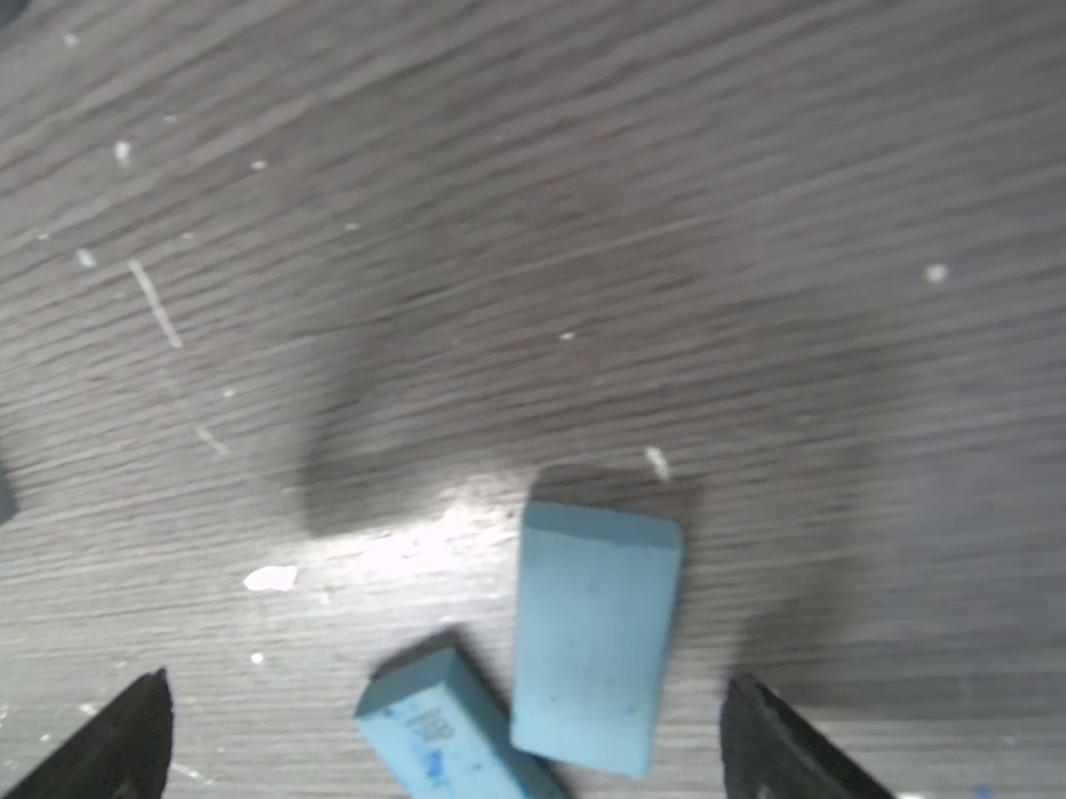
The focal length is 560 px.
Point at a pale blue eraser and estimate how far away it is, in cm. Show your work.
Position in the image: (594, 639)
Edges: (575, 763), (607, 508)
Apparent size = √((607 - 575)² + (763 - 508)²) = 257 px
True size ≈ 4.5 cm
Depth = focal length · true size / apparent size = 560 · 4.5 / 257 = 9.8 cm
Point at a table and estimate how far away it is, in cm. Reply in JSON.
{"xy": [811, 134], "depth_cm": 7.1}
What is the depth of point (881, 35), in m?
0.067
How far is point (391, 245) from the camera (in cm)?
9.1
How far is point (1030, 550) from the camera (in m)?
0.079
